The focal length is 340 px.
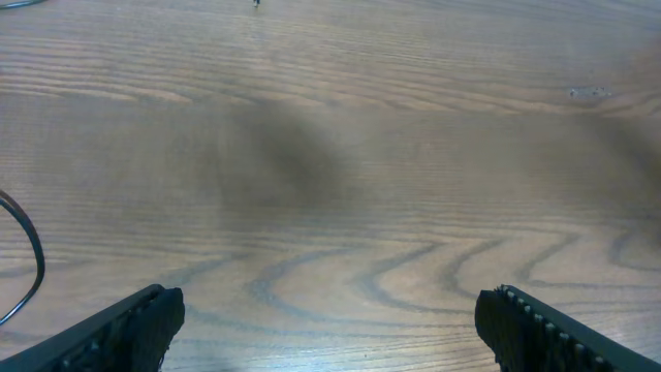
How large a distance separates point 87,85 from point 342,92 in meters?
0.297

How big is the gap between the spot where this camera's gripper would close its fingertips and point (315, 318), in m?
0.260

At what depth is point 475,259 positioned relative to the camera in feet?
1.276

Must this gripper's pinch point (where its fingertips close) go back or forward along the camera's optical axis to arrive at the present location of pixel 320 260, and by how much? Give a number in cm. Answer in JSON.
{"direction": "forward", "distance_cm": 26.1}

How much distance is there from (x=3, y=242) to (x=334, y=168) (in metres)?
0.327

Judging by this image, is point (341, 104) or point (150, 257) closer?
point (150, 257)

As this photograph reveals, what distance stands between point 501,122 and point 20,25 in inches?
24.13

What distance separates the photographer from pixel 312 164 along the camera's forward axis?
1.290 ft

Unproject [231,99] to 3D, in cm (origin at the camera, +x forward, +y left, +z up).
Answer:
(40.3, 12.2, 10.5)

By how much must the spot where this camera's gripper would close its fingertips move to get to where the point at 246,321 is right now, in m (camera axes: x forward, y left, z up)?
(0.228, 0.083, -0.097)

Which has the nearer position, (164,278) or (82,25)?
(164,278)

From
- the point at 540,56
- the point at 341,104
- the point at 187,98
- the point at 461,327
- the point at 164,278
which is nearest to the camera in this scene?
the point at 164,278

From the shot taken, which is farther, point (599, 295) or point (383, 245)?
point (599, 295)

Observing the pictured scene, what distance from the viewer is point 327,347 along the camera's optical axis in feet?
1.077

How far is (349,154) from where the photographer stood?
0.407 metres

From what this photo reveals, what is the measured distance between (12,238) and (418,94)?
475mm

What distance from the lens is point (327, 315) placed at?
339 millimetres

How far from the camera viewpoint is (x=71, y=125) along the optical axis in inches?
14.06

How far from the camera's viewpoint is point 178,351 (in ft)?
0.996

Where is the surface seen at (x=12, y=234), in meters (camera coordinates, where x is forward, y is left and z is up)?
(0.312, 0.301, -0.045)

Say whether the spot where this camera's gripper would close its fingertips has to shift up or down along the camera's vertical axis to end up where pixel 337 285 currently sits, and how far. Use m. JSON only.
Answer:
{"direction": "down", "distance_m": 0.070}

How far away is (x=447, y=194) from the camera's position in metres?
0.413

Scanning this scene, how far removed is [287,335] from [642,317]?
426 mm

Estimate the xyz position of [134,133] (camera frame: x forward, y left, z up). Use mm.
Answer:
(367, 218, 58)

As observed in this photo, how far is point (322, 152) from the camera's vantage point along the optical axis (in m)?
0.401

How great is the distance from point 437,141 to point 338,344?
0.274 m

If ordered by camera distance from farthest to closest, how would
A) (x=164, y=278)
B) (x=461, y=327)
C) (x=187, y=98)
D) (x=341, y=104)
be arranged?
1. (x=341, y=104)
2. (x=187, y=98)
3. (x=461, y=327)
4. (x=164, y=278)
